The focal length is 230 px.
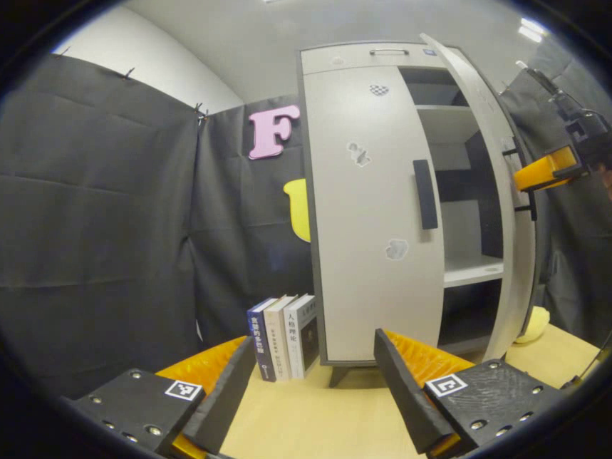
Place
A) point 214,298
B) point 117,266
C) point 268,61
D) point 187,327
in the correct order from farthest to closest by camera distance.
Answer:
point 268,61 → point 214,298 → point 187,327 → point 117,266

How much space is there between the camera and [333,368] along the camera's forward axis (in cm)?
59.0

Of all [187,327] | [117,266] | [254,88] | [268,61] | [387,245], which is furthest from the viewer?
[254,88]

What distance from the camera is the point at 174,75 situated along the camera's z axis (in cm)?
132.8

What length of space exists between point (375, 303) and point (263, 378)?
47.1 centimetres

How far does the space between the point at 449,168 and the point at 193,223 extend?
123.5 centimetres

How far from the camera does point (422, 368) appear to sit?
86mm

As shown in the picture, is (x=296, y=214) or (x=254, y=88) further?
(x=254, y=88)

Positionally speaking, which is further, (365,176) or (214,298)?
(214,298)

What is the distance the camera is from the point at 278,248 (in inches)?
42.22

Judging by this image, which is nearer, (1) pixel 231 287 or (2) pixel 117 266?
(2) pixel 117 266

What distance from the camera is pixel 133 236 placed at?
770 millimetres

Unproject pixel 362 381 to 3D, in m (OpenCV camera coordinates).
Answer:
(0.164, 0.508, 0.512)

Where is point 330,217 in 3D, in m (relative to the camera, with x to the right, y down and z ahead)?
(0.054, -0.029, 0.491)

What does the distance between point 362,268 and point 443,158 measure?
611mm

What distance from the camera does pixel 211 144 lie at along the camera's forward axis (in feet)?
3.934

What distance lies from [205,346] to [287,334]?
0.857 m

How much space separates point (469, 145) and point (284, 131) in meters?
0.901

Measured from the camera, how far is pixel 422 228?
408 millimetres

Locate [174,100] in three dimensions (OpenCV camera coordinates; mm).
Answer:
(-806, -879, 997)

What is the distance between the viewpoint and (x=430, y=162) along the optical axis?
42.5cm

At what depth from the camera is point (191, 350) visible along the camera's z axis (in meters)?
0.904

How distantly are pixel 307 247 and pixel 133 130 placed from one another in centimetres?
108.6
